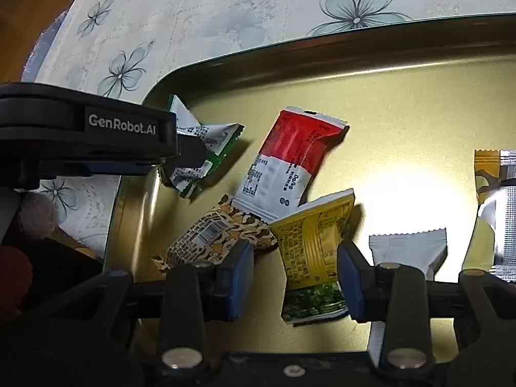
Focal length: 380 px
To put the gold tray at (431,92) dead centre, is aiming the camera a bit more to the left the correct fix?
No.
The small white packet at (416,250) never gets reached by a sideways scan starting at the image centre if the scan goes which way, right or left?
Left.
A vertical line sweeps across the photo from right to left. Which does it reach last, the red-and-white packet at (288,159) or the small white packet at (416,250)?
The red-and-white packet.
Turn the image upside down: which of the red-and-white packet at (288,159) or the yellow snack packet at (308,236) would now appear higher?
The yellow snack packet.
